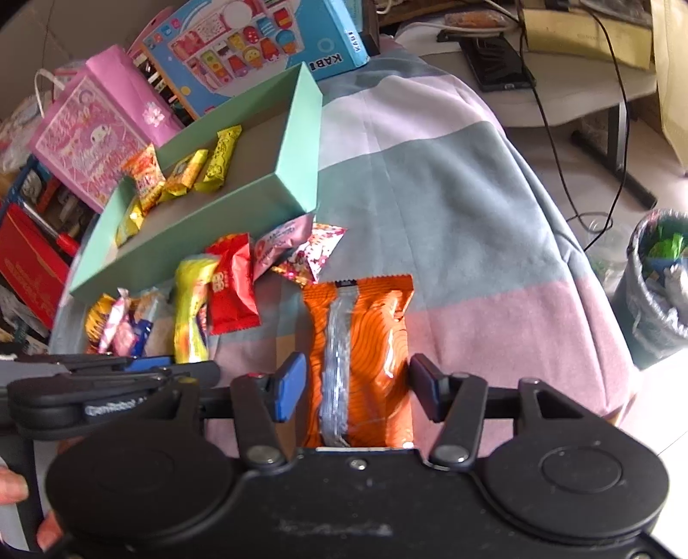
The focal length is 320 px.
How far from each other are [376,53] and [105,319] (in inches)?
20.59

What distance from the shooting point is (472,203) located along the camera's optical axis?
8.11 inches

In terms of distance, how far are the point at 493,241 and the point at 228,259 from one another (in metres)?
0.189

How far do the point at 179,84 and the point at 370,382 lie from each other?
1.928 feet

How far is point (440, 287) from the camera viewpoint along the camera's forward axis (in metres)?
0.185

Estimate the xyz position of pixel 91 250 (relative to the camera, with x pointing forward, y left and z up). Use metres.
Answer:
(0.359, 0.400, 0.051)

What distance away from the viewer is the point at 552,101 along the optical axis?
0.949 ft

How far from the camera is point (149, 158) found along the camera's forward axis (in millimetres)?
385

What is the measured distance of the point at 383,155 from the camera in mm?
260

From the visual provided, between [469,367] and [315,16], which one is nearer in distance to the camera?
[469,367]

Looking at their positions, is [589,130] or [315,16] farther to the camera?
[589,130]

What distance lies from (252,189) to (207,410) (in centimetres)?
16.6

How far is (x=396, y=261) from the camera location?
205 mm

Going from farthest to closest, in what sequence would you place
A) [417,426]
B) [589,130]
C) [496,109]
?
[589,130]
[496,109]
[417,426]

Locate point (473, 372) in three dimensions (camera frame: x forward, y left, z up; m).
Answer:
(0.154, -0.061, -0.046)

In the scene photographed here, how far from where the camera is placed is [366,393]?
12.4cm

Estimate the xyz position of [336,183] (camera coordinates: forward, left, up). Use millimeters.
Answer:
(262, 16, 85)

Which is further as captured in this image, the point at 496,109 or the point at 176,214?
the point at 176,214

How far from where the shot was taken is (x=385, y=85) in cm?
31.6

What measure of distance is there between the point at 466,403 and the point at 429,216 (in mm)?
159

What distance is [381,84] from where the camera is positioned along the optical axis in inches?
12.61

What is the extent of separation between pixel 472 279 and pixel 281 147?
6.36 inches

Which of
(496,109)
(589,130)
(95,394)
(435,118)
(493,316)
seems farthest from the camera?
(589,130)
